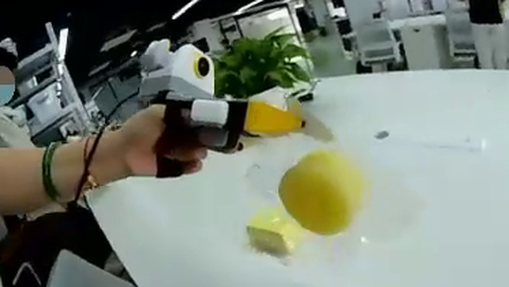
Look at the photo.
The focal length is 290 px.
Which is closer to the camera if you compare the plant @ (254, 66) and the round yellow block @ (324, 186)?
That's the round yellow block.

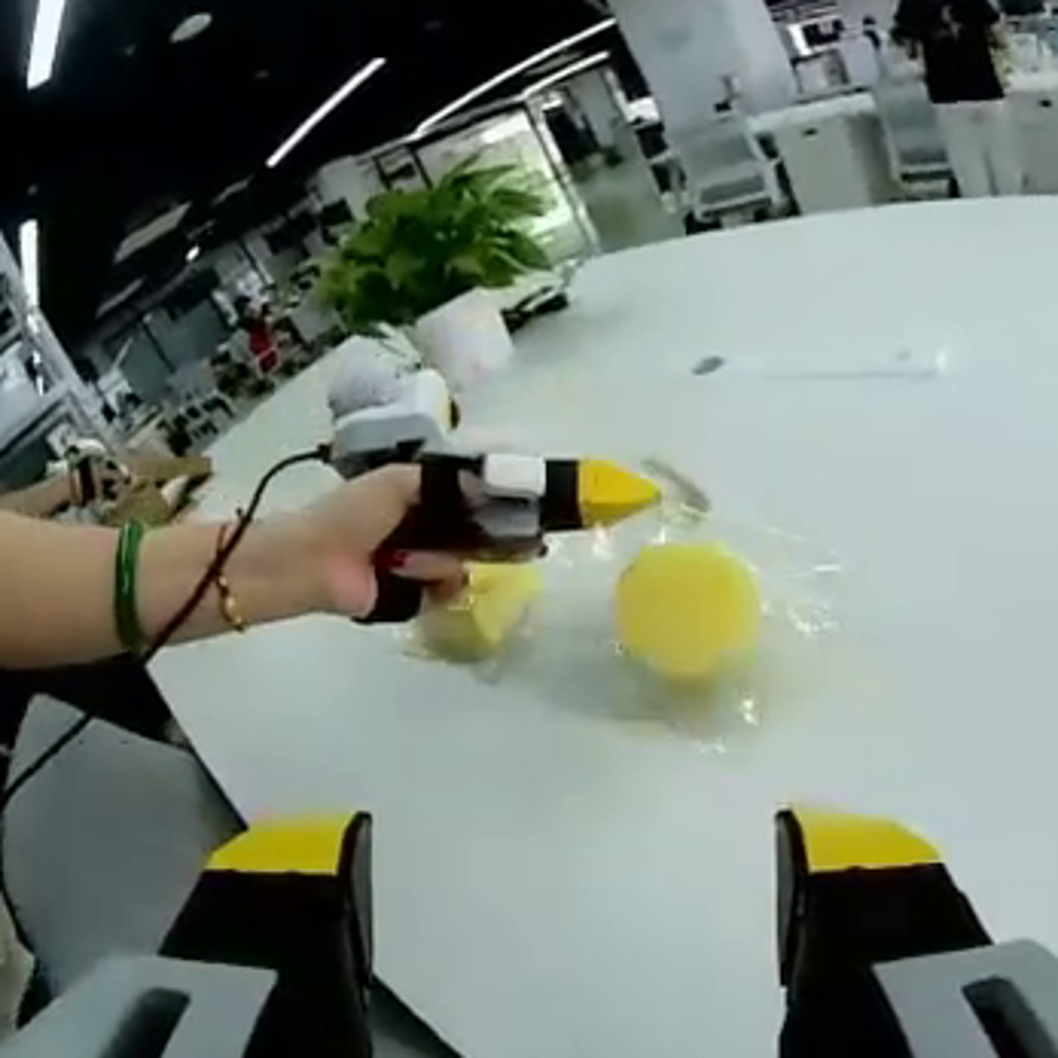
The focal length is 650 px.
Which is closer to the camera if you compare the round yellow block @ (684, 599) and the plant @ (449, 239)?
That's the round yellow block.

